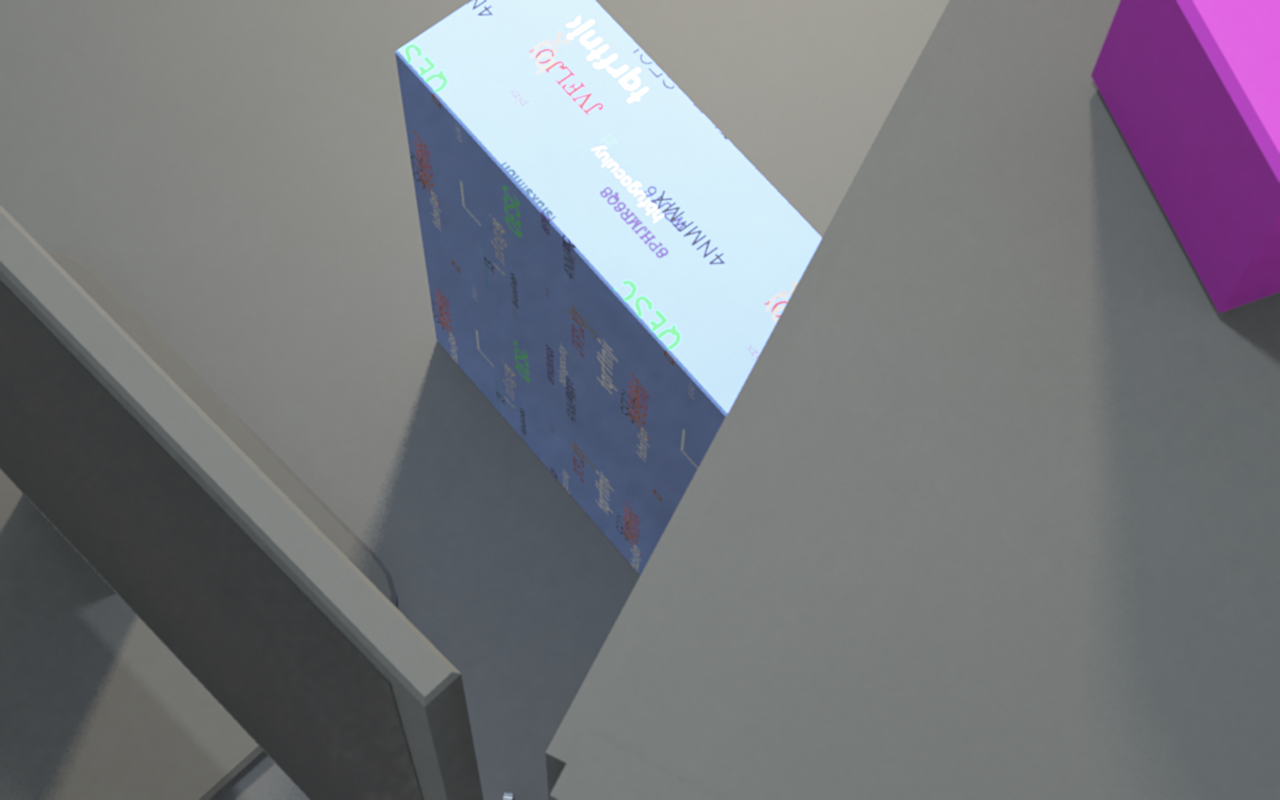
camera to the box located at 591,249 distance pls
[A] 655 millimeters
[B] 1221 millimeters
[C] 2277 millimeters
A
Can you tell how far the spot at 565,353 is from the camera?
[A] 1732 millimeters
[B] 1126 millimeters
[C] 733 millimeters
[D] 476 millimeters
C
Of the spot at 639,459 and the spot at 974,257, which one is farther from the camera?
[A] the spot at 639,459
[B] the spot at 974,257
A
Not the pixel distance, the real one: how far is the spot at 639,459 from the box located at 591,249?
[A] 106 millimeters
[B] 51 millimeters
A
